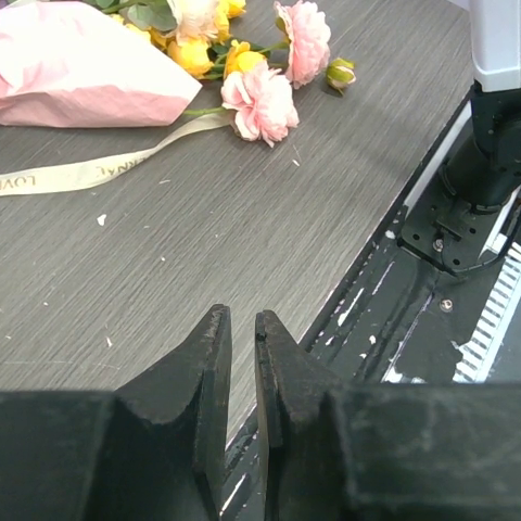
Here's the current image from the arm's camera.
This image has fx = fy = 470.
- For someone behind the camera facing the same way, is the cream ribbon near x=77, y=176 on their left-hand side?
1: no 2: yes
- 2
- Suppose the picture is reflected across a vertical line. Would the green stem near x=218, y=109 then sit to the right or left of the cream ribbon near x=77, y=176?
1: right 2: left
- 2
